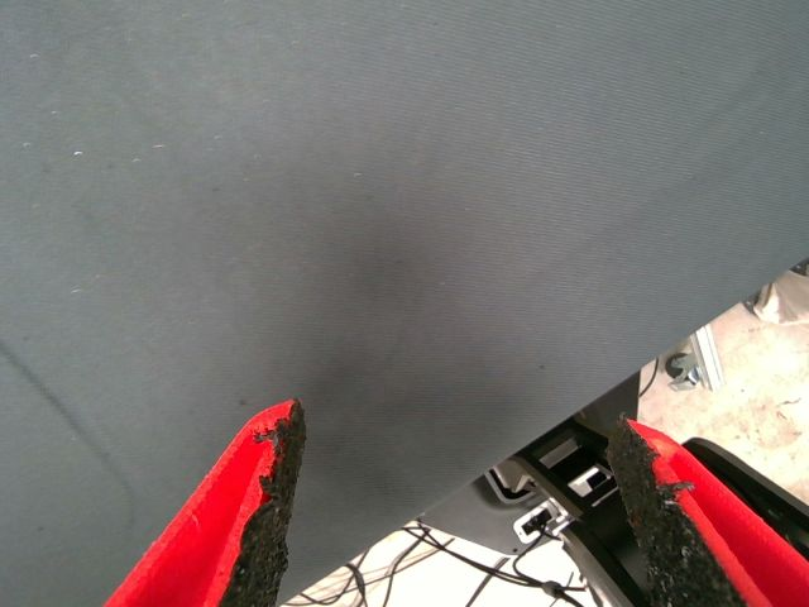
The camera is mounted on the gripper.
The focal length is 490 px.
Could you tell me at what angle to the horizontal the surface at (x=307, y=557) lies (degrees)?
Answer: About 0 deg
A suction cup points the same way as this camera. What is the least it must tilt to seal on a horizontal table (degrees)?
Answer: About 19 deg
